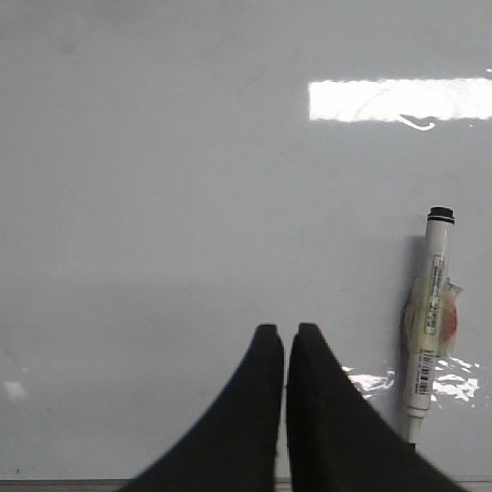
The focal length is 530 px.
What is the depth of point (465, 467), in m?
0.308
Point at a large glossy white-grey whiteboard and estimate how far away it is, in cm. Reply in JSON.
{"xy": [149, 203], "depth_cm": 32.7}
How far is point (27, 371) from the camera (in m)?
0.310
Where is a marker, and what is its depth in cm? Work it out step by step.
Pixel: (424, 305)
Edge pixels: (429, 213), (429, 406)
Apparent span = 406 - 213 = 193 px
Physical span: about 10.6 cm
Distance = focal length * physical span / apparent span = 530 * 10.6 / 193 = 29.1 cm
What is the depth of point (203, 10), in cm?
34.8
